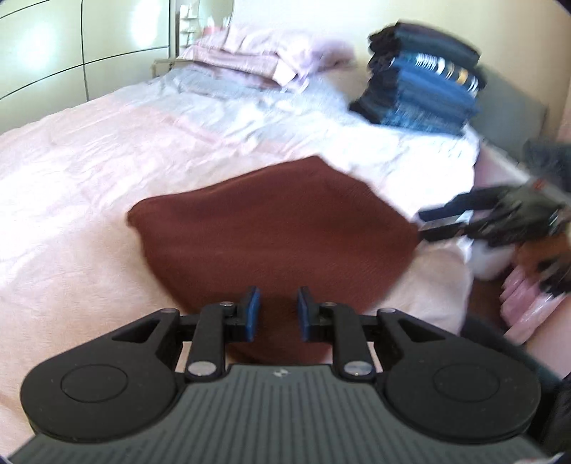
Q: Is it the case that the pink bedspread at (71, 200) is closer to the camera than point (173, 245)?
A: no
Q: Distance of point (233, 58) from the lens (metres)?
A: 0.947 metres
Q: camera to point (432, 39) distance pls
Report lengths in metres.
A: 0.514 metres
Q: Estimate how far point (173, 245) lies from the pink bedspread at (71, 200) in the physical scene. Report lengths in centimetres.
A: 28.2 centimetres
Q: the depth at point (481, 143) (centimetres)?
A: 78.6 centimetres
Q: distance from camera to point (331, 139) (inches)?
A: 21.2 inches
